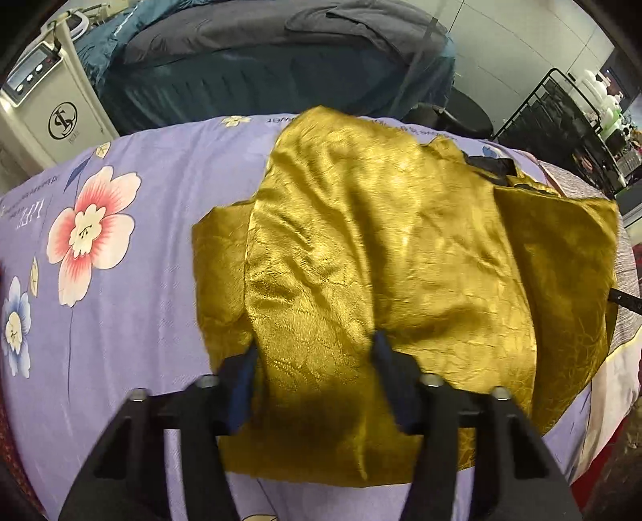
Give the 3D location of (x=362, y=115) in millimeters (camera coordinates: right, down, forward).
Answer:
(127, -459, 624)

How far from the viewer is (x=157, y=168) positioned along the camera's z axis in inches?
7.85

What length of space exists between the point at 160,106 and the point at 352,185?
107.5cm

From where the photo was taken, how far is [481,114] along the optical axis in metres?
0.690

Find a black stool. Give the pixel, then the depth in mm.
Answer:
(462, 108), 673 mm

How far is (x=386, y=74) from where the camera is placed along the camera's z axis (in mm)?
456

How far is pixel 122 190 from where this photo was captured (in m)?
0.187

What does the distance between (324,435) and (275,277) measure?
85 mm

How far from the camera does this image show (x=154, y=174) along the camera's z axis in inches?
7.76

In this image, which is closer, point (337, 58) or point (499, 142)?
point (337, 58)

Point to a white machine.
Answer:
(52, 104)

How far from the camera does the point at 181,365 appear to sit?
14.6 cm

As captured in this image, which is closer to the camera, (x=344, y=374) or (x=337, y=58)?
(x=344, y=374)

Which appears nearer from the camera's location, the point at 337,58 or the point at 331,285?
the point at 331,285

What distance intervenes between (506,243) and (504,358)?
93mm

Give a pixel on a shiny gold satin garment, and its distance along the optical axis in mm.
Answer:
(381,241), 136 mm

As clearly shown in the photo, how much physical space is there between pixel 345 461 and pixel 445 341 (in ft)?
0.294

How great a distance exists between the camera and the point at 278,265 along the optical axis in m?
0.123

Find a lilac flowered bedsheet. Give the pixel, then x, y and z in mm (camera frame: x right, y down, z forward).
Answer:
(133,329), at (-147, 47, 149)

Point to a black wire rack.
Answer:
[562,120]

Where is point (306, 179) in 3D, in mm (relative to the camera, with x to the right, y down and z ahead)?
(-8, -55, 144)

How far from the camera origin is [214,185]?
20.0 cm
